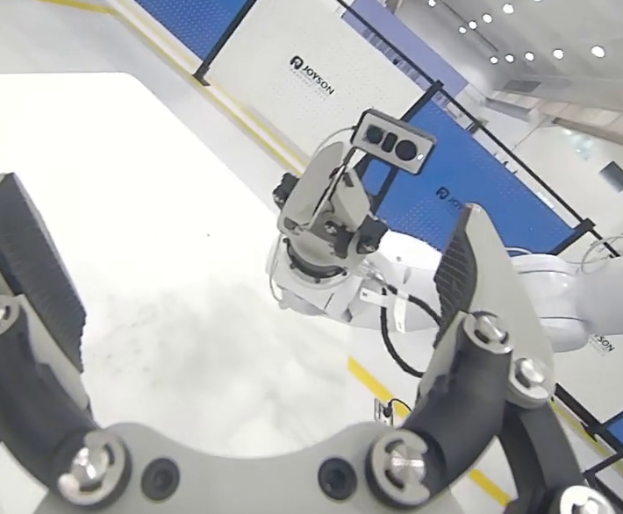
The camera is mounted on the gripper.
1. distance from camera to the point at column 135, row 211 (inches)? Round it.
~19 in
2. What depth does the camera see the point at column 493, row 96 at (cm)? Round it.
~736 cm
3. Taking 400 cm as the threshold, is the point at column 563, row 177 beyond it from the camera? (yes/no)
Yes
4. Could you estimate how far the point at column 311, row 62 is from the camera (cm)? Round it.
~309 cm
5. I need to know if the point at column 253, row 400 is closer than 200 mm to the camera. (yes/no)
No
